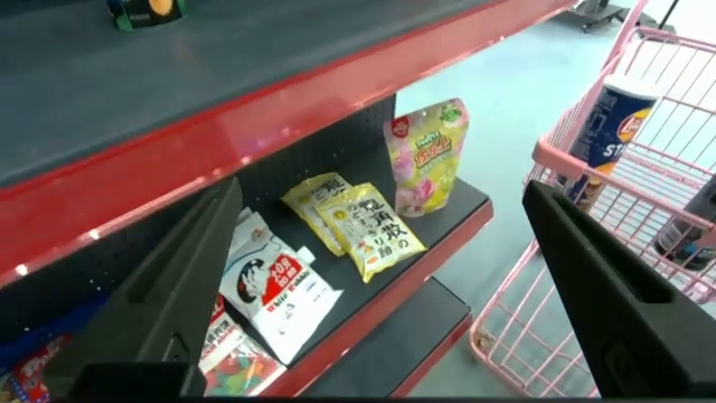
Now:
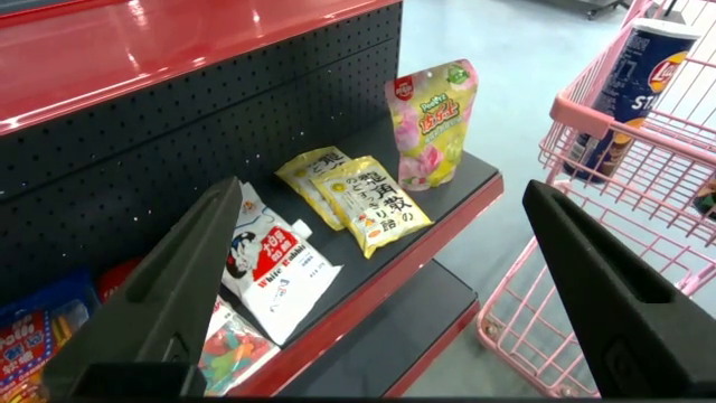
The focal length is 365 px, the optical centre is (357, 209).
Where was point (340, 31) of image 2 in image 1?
hidden
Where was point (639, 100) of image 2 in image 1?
[610, 148]
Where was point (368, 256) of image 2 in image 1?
[366, 281]
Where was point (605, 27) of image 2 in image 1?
[600, 40]
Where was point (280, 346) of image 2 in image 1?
[286, 365]
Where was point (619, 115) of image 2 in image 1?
[592, 160]
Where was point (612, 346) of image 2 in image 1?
on the gripper
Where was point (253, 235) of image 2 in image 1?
[261, 262]
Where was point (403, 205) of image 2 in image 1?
[399, 232]
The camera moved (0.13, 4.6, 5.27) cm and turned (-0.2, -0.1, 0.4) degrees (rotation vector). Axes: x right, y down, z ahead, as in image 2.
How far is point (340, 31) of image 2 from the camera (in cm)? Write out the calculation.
Match in image 1: hidden, so can't triangulate
Estimated depth ≈ 64.0 cm
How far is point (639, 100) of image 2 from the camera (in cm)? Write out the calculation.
Match in image 1: (610, 148)
Lens distortion: small
Corrected for the turn = (610, 148) rotated by (0.2, 0.1, -0.4) degrees = (611, 145)
Disparity in y = 145 - 100 = 45 px
Pixels from centre = 145 - 209 = -64 px
Depth = (focal length * move down - pixels from centre * move ahead) / disparity = (365 * 4.6 - (-64) * 5.27) / 45 = (1679 - (-337.28)) / 45 = 2016.28 / 45 = 44.8 cm
